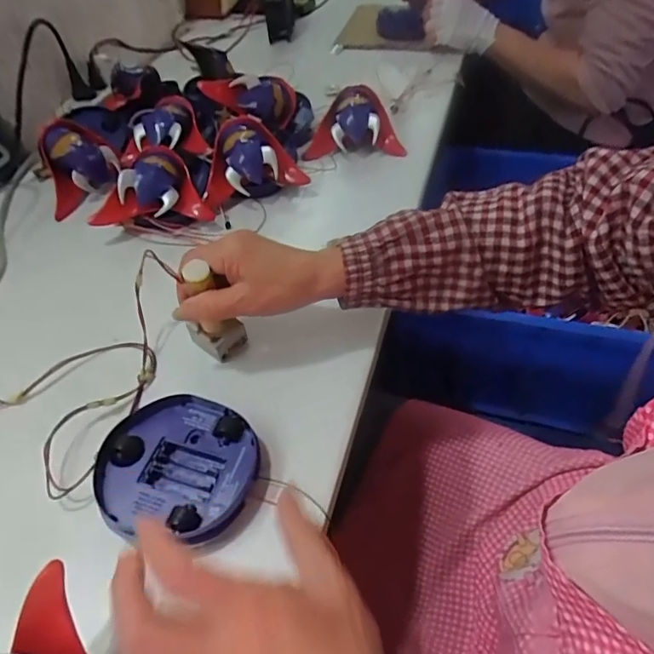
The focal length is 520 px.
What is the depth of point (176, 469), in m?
0.35
